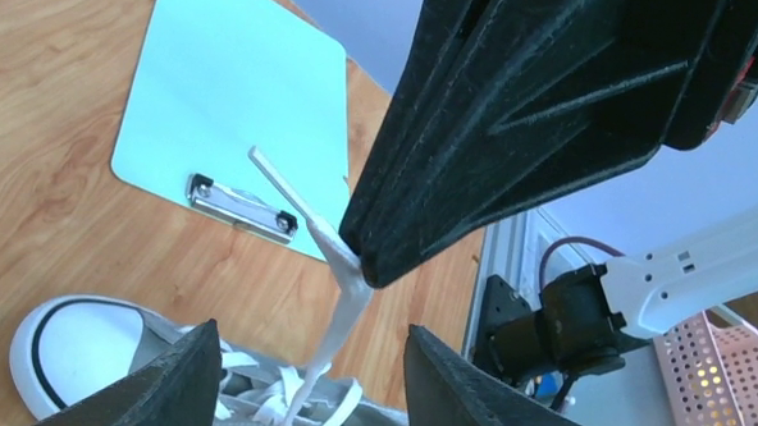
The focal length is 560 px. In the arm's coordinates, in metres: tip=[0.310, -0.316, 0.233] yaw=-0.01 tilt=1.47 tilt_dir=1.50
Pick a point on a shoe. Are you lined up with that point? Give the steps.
Shoe: at (86, 338)
Where the gripper would land, going straight down: (311, 334)
Error right in the picture ≈ -0.028 m
Error up in the picture ≈ 0.061 m
Picture right, in the arm's axes = (cos(yaw), sin(yaw)) = (cos(-0.01), sin(-0.01)) = (1.000, -0.010)
Picture up, in the arm's axes = (-sin(yaw), cos(yaw)) = (0.010, 1.000)
Move = error right × picture right + error up × picture up = -0.028 × (1.000, -0.010) + 0.061 × (0.010, 1.000) = (-0.027, 0.061) m
Goal = tip + move = (0.310, -0.316) + (-0.027, 0.061) = (0.283, -0.255) m
Length of the move = √((-0.027)² + 0.061²) = 0.067 m
Lined up (within 0.02 m)? 0.067 ≥ 0.02, so no
